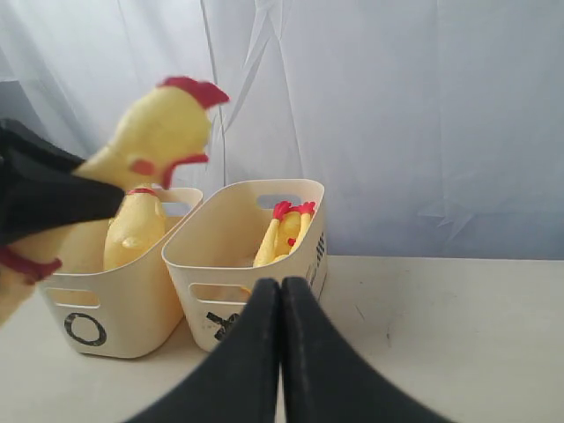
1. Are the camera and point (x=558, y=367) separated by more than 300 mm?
yes
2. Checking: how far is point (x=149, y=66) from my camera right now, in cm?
79.2 cm
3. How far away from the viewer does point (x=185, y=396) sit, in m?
0.065 m
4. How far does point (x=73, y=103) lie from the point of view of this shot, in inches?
35.2 in
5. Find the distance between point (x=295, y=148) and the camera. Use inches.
30.9 in
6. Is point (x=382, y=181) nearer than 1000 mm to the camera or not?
yes
